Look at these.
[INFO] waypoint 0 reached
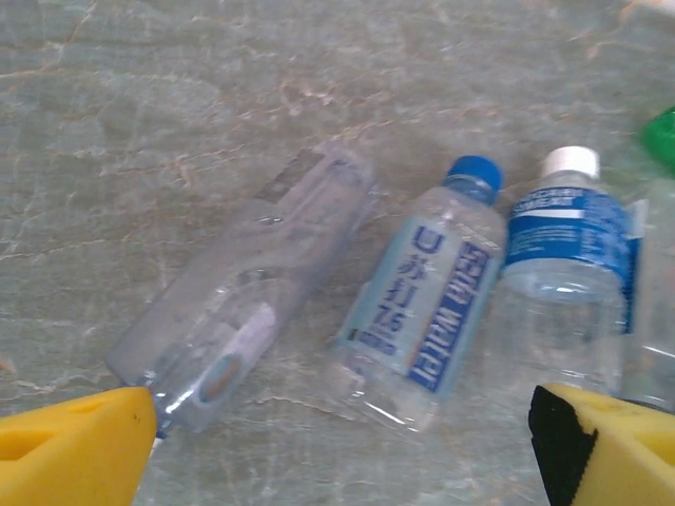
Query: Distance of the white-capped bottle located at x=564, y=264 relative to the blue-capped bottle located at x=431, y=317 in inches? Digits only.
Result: 3.2
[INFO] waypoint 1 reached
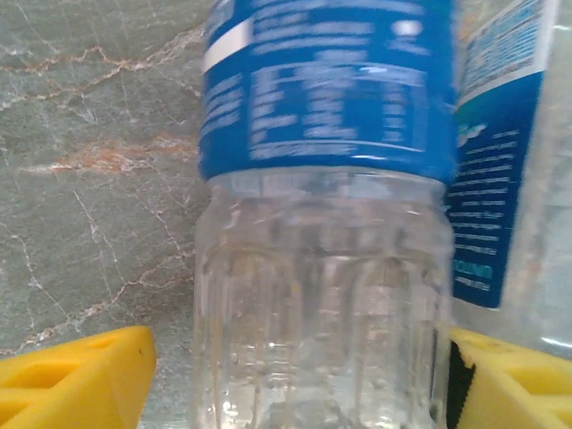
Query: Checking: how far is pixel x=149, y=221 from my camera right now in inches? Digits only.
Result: 4.6
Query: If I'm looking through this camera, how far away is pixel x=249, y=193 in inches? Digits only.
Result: 2.9
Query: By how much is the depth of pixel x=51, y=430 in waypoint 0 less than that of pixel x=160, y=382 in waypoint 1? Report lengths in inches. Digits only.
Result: 1.8
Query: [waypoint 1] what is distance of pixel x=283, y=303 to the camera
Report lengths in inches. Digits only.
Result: 2.7
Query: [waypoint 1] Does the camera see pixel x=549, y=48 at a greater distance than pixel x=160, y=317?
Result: No.
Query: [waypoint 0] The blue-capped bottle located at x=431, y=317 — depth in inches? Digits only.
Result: 7.4
